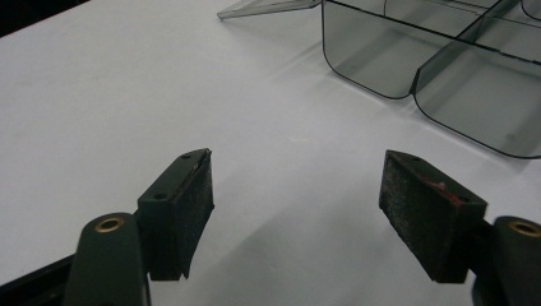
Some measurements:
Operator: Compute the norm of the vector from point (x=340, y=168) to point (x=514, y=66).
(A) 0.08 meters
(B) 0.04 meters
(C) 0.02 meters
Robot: (A) 0.08 meters
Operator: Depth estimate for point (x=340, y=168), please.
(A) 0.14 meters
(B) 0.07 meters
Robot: (A) 0.14 meters
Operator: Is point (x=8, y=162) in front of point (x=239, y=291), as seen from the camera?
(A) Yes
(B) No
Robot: (B) No
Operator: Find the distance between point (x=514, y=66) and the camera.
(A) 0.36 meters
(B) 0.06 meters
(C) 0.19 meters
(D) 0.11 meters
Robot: (D) 0.11 meters
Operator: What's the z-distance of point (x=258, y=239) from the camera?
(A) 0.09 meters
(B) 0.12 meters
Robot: (B) 0.12 meters
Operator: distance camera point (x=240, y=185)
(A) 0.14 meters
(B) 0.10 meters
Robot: (A) 0.14 meters
